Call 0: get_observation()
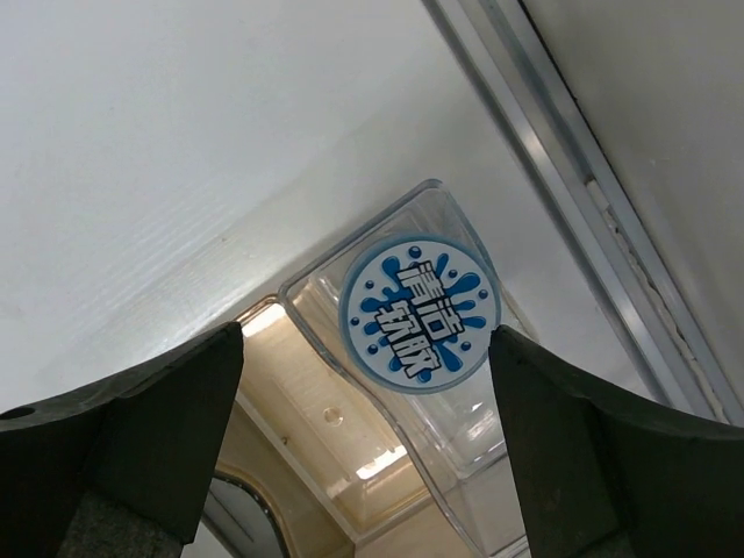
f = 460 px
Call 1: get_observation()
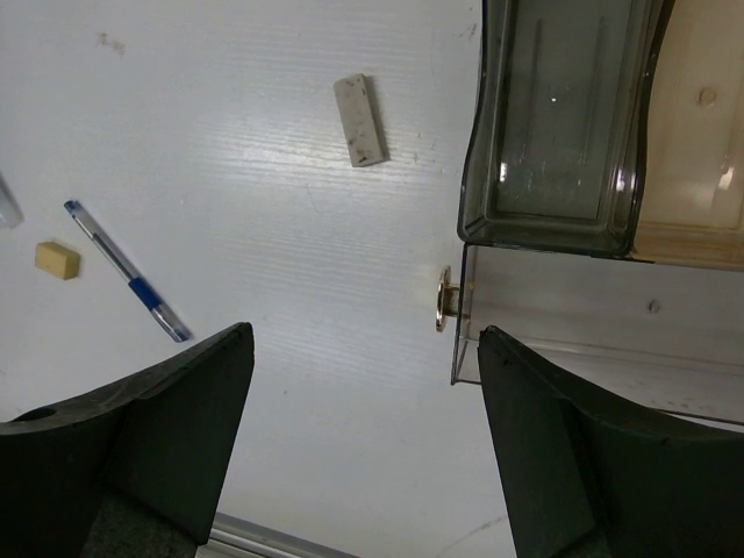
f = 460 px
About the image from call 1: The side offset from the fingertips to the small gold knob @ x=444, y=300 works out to 41 mm to the right.
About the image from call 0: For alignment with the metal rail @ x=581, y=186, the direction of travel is right.
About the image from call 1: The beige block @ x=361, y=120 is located 178 mm from the end effector's fingertips.
